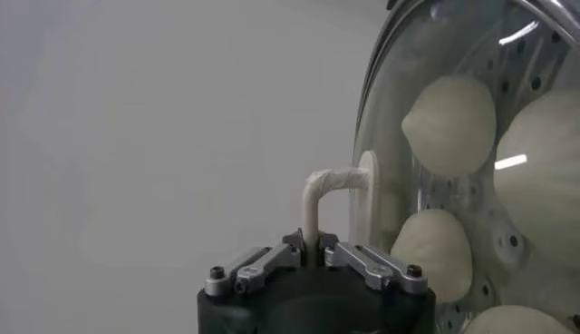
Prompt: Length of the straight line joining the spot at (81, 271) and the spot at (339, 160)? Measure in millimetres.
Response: 513

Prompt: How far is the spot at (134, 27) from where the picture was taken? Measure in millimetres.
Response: 631

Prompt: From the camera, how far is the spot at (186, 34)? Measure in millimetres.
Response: 663

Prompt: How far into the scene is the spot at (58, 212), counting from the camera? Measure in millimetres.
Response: 552

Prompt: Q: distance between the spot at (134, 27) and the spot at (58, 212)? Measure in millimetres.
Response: 403

